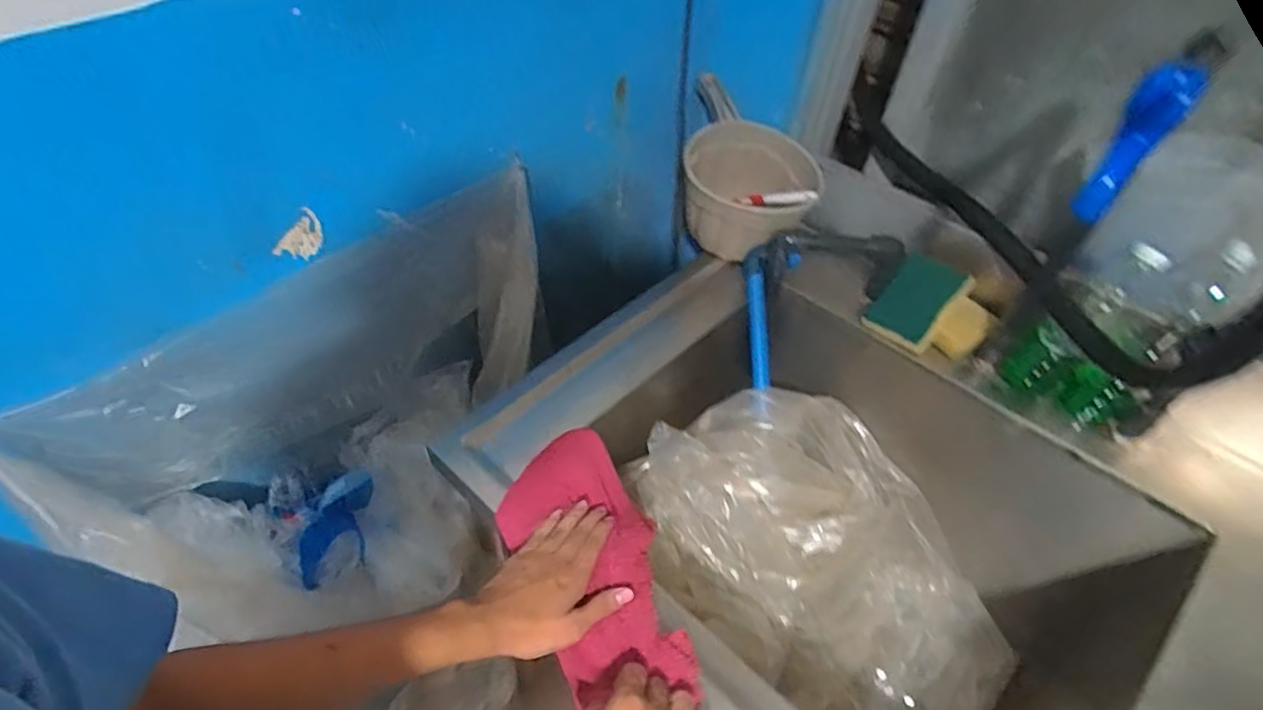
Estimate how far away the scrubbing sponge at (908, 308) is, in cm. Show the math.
Opposite edges: (942, 261), (887, 339)
Physical size ≈ 11.1 cm
Size in the image = sqrt((942 - 887)^2 + (339 - 261)^2) = 95 px
Focal length ≈ 650 px
Depth = focal length * physical size / size in the image = 650 * 11.1 / 95 = 75.9 cm
